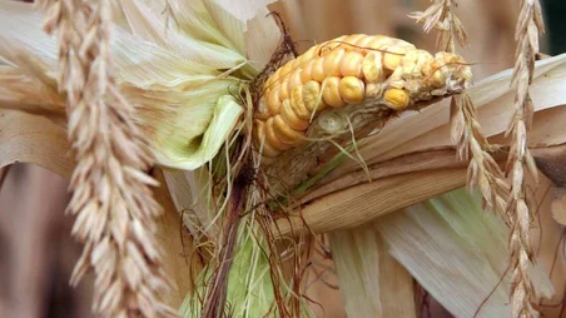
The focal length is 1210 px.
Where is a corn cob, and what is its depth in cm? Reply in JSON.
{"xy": [349, 89], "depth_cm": 48.4}
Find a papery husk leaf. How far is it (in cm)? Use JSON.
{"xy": [138, 70], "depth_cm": 49.1}
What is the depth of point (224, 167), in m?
0.54
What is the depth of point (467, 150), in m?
0.46
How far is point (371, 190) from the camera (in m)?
0.55
